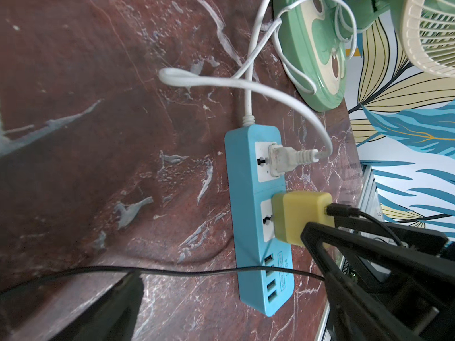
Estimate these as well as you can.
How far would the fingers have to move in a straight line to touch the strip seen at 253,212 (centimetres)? Approximately 7.0 cm.
